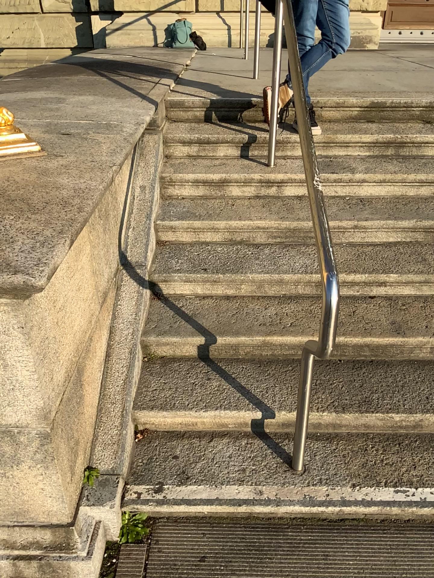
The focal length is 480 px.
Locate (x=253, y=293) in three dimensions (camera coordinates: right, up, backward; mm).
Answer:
(174, -51, -2252)

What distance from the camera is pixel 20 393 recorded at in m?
1.26

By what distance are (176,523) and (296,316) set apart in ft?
3.28

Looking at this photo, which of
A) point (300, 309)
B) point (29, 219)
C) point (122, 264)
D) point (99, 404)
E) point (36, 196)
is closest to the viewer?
point (29, 219)

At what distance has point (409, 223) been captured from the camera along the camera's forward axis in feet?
8.04

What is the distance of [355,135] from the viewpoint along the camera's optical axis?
2.95 metres

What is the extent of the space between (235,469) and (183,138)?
2.03m

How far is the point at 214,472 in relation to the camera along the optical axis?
5.74 feet

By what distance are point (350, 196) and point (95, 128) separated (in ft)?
4.50

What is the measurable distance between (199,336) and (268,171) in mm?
1178

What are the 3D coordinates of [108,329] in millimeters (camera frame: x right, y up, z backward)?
(-437, -191, -1947)

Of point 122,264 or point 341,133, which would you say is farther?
point 341,133

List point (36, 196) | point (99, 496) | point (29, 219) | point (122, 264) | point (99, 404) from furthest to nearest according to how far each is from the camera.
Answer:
1. point (122, 264)
2. point (99, 404)
3. point (99, 496)
4. point (36, 196)
5. point (29, 219)

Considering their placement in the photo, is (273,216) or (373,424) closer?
(373,424)

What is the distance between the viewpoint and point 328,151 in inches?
111

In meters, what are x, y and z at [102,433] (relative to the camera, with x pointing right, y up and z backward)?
(-0.42, -0.55, -1.74)

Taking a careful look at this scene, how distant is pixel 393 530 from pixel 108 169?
5.23 feet

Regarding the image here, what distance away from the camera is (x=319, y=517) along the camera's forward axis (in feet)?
5.54

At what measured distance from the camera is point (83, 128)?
204 centimetres

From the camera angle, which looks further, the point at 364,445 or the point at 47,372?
the point at 364,445

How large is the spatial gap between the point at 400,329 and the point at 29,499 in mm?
1629

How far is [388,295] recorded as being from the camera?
2229 millimetres

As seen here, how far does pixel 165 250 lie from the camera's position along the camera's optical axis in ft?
7.77
